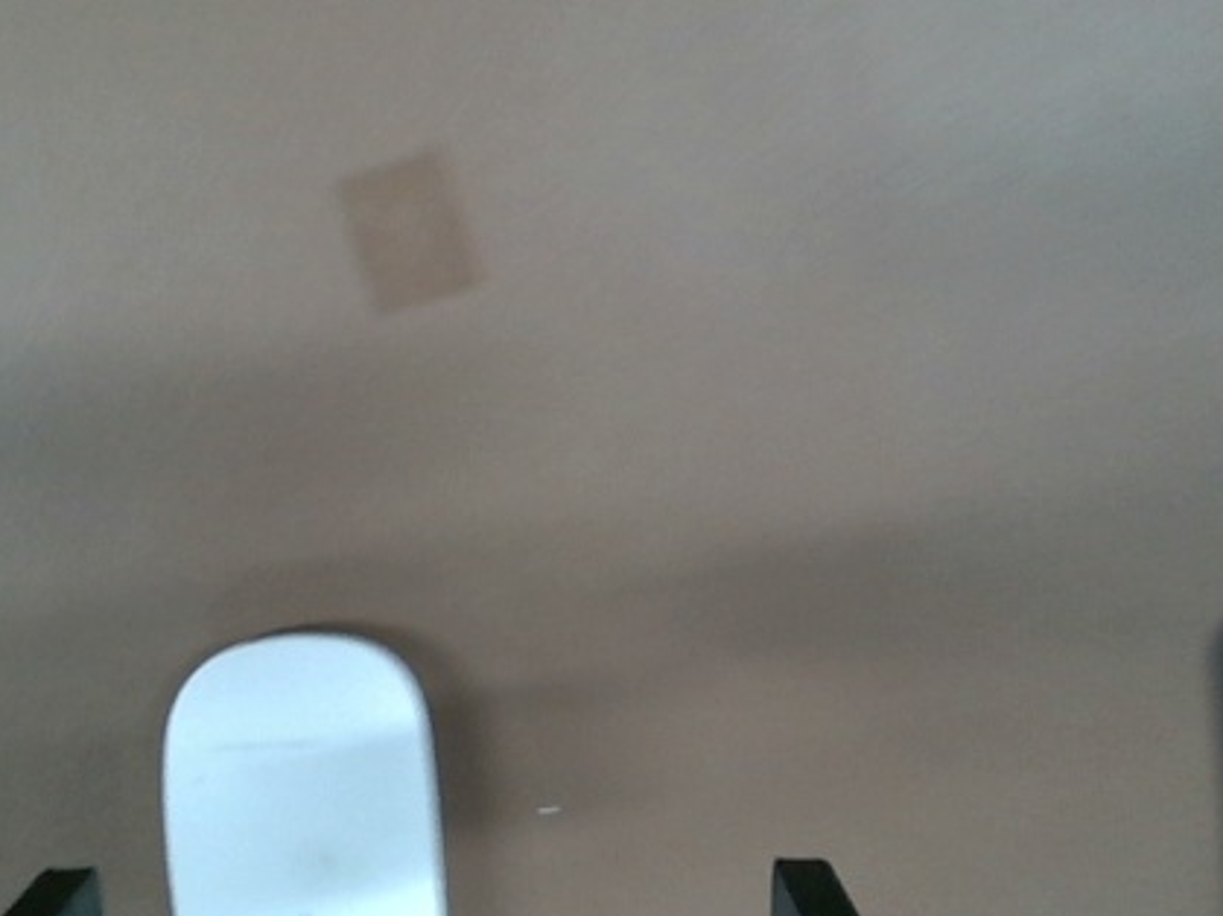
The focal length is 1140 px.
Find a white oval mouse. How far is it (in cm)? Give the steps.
Pixel: (302, 797)
Endpoints: (171, 875), (442, 850)
Size in the image = sqrt((442 - 171)^2 + (875 - 850)^2) = 272 px
Real size: about 6.2 cm
Depth = focal length * real size / size in the image = 1140 * 6.2 / 272 = 26.0 cm
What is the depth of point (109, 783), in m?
0.27
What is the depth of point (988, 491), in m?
0.26
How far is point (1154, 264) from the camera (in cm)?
24.9
